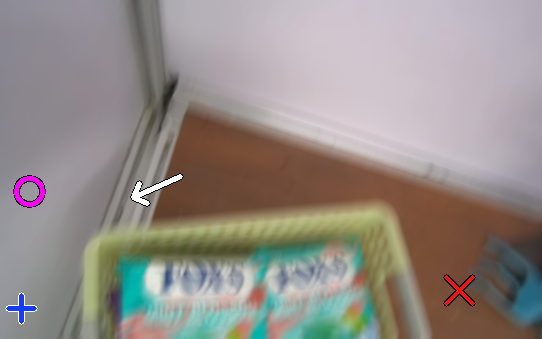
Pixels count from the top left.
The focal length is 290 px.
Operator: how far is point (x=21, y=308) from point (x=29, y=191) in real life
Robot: Best guess: 0.10 metres.
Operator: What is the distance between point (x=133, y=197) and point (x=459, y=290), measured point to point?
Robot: Estimated: 0.44 metres.
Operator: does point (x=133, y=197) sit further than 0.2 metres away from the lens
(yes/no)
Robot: yes
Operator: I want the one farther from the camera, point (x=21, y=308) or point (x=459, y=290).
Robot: That would be point (x=459, y=290).
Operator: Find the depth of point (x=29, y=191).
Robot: It's roughly 0.20 metres from the lens.
